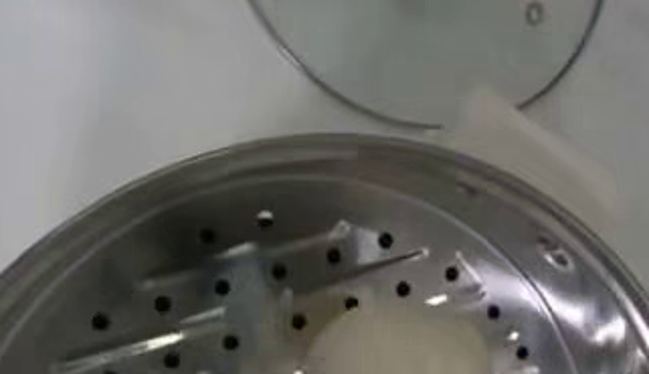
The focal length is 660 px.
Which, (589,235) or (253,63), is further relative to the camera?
(253,63)

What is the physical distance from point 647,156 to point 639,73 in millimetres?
63

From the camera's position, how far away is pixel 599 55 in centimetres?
49.2

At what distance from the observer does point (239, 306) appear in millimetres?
273

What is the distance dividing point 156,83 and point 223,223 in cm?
17.6

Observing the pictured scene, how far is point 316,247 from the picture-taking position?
28.3 cm

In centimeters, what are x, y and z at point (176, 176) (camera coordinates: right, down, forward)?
(-5.1, -0.3, 23.7)

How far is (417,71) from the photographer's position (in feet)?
1.492

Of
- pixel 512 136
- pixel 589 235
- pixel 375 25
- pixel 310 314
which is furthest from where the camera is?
pixel 375 25

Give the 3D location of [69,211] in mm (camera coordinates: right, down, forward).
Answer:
(-151, 15, 403)

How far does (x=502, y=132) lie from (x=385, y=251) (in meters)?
0.074

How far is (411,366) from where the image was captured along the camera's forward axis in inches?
8.76

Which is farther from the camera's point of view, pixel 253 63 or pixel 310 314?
pixel 253 63

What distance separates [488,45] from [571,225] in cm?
26.2

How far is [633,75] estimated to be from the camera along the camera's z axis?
0.498 metres

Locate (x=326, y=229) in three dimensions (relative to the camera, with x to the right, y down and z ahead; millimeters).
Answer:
(1, 19, 285)

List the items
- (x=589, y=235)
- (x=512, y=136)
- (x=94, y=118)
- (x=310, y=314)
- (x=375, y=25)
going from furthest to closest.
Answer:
(x=375, y=25)
(x=94, y=118)
(x=310, y=314)
(x=512, y=136)
(x=589, y=235)

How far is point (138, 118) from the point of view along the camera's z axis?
0.417m

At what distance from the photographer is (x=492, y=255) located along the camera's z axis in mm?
293

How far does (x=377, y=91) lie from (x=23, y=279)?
29.5 cm

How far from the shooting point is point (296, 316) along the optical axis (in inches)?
11.09

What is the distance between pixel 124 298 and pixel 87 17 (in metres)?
0.221
